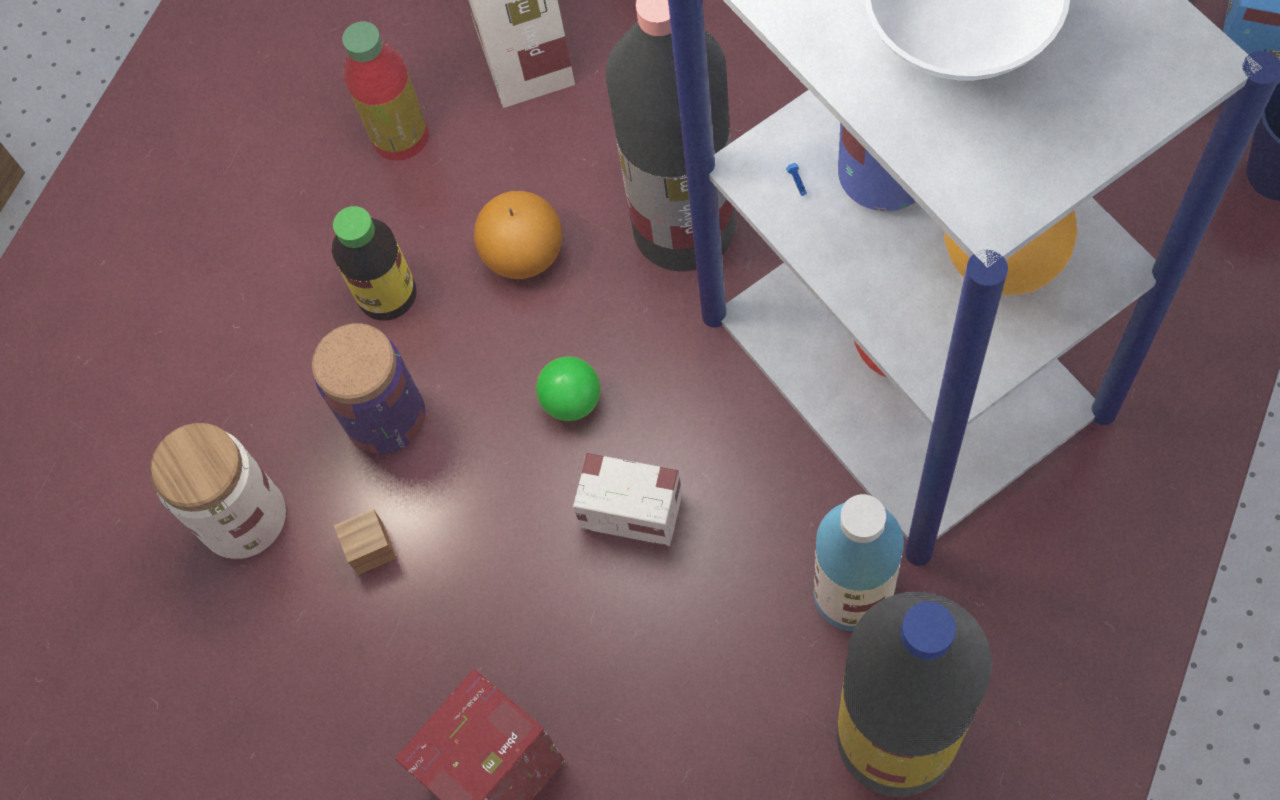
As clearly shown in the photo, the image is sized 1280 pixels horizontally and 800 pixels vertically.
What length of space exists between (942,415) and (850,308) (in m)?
0.125

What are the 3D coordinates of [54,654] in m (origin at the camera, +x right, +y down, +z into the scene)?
(-0.463, 0.201, 1.307)

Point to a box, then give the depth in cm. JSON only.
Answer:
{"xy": [481, 747], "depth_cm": 113.3}

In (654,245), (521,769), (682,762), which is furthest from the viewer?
(654,245)

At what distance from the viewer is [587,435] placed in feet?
4.407

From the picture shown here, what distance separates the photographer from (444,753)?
3.719 ft

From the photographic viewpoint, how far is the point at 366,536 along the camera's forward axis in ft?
4.229

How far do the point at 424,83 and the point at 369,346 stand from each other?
1.102 feet

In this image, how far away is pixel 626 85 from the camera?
1.176 m

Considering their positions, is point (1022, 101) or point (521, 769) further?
point (521, 769)

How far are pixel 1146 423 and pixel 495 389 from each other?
20.64 inches

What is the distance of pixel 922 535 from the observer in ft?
3.972

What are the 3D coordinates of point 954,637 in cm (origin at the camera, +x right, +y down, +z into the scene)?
(18.4, 13.9, 96.7)

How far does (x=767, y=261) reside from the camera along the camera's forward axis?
139.1cm

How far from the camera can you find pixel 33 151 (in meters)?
2.481

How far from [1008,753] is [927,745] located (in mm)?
206

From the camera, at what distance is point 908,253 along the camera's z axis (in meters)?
1.112

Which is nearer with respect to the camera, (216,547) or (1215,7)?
(216,547)
